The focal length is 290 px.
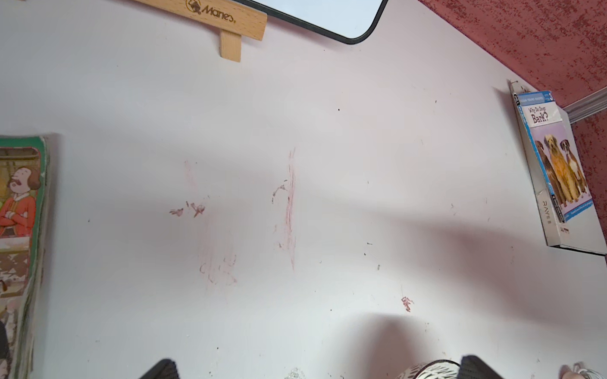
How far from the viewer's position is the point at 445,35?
516 mm

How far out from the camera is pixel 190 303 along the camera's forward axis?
0.704 feet

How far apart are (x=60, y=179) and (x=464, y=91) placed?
54.3cm

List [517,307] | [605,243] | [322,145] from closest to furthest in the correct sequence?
1. [322,145]
2. [517,307]
3. [605,243]

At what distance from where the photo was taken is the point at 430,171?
0.39 m

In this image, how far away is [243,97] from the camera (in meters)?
0.29

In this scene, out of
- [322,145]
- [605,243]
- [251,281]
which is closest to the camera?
[251,281]

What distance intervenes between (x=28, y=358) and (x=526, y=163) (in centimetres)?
68.1

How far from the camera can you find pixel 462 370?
87mm

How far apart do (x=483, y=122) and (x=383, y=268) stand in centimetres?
34.7

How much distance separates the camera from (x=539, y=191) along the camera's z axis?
1.627 feet

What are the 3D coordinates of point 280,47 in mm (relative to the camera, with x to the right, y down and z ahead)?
(-24, -145, 330)

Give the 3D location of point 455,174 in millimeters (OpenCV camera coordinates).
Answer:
(221, -19, 410)

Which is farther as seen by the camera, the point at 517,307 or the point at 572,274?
the point at 572,274

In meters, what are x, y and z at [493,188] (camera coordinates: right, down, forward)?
(0.302, 0.000, 0.445)

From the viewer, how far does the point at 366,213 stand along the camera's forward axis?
0.31 meters

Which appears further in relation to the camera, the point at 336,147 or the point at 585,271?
the point at 585,271

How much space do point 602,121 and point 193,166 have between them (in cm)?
94.6

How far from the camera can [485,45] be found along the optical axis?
0.61 m

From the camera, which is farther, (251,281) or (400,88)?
(400,88)

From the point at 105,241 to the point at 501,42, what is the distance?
0.75 metres

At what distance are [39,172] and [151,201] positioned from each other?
0.209 ft

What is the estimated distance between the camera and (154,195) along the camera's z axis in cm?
22.7
